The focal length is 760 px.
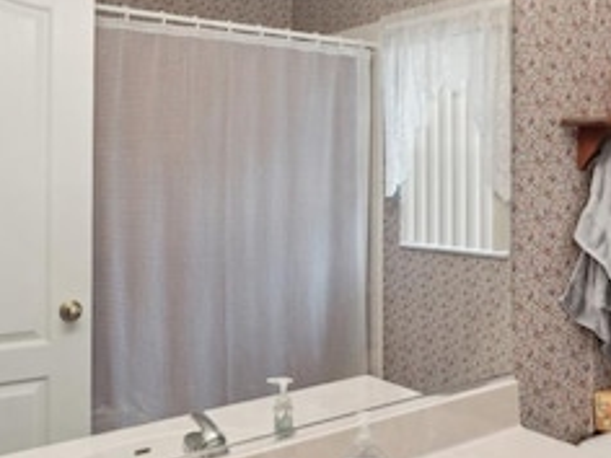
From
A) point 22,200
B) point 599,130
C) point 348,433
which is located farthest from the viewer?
point 599,130

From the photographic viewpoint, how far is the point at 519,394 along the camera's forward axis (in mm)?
1603

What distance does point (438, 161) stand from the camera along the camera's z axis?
1.46 metres

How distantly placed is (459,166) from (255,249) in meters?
0.47

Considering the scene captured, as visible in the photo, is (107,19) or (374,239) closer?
(107,19)

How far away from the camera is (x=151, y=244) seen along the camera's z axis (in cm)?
120

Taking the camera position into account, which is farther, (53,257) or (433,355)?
(433,355)

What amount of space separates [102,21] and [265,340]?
559 millimetres

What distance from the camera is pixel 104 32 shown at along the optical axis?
114 cm

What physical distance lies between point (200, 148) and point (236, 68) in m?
0.15

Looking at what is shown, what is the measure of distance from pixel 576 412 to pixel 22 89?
134 cm

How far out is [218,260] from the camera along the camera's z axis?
1.25 metres

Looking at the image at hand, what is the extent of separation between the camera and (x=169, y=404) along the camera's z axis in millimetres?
1226

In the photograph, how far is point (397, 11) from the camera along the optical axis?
1.38m

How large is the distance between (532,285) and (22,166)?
1.05 m

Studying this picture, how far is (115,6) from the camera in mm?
1146

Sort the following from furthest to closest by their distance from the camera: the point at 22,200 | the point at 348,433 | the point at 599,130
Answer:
the point at 599,130, the point at 348,433, the point at 22,200

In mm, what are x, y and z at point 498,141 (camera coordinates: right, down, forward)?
(410, -186, 1547)

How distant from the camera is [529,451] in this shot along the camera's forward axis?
143cm

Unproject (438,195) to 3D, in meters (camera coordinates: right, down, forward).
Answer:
(0.27, -0.07, 1.47)

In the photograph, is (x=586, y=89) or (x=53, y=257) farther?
(x=586, y=89)

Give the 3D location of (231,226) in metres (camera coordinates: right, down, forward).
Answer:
(-0.11, -0.01, 1.26)

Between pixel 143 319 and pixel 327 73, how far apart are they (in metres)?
0.50
